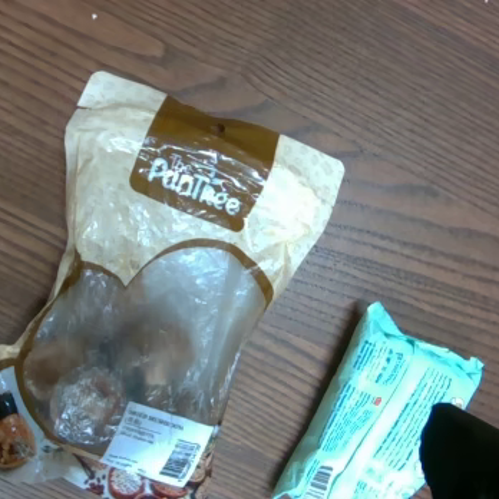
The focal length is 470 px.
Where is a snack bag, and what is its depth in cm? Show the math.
Position in the image: (202, 194)
Edge pixels: (85, 488), (217, 119)
Span in the image = √((217 - 85)² + (488 - 119)²) = 392 px
Actual span ≈ 20.8 cm
Depth = focal length · actual span / span in the image = 470 · 20.8 / 392 = 24.9 cm
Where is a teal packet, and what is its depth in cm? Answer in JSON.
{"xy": [353, 475], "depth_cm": 26.3}
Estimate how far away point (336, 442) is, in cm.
25.9
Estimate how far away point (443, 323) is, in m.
0.29
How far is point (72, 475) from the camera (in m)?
0.23
